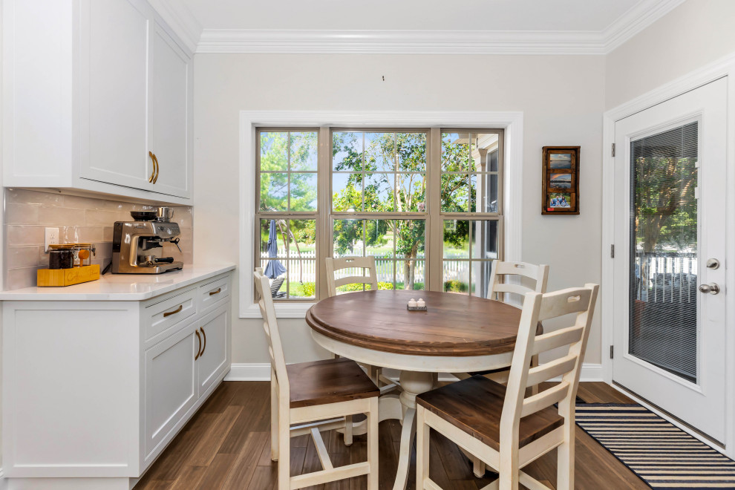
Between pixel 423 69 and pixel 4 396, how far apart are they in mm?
3126

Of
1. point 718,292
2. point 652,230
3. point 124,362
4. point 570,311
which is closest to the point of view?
point 570,311

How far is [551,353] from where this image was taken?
9.52ft

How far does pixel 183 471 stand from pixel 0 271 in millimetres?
1230

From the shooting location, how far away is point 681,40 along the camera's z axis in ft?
7.15

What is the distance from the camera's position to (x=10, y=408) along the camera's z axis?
5.03 feet

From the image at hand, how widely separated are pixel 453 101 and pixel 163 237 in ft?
7.58

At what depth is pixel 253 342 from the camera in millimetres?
2828

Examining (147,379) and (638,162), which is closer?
(147,379)

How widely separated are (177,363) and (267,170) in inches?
64.3

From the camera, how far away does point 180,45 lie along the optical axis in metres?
2.55

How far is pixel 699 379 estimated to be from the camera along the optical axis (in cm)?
207

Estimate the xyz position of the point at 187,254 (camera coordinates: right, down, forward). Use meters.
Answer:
(-1.42, 0.07, 2.80)

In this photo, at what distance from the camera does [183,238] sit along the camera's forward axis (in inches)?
110

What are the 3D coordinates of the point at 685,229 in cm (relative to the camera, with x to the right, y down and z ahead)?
(194, -10, 216)

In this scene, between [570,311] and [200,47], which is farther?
[200,47]

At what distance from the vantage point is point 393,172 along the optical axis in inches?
116

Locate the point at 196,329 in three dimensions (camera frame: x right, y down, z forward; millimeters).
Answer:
(-1044, 514, 2162)

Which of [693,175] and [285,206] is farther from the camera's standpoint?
[285,206]

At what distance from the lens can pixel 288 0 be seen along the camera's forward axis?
2.36 m

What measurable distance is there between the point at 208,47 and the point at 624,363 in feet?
13.0

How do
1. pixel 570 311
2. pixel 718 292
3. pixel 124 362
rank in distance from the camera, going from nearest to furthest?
pixel 570 311, pixel 124 362, pixel 718 292

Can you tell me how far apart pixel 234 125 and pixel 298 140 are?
0.50 m
